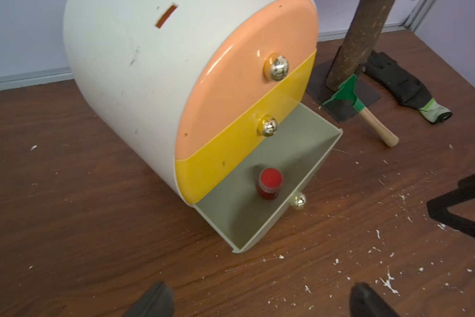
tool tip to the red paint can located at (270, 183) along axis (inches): 8.6
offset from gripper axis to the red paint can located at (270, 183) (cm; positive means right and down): (1.8, 10.2)
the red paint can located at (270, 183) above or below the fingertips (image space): above
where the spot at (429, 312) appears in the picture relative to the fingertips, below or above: below
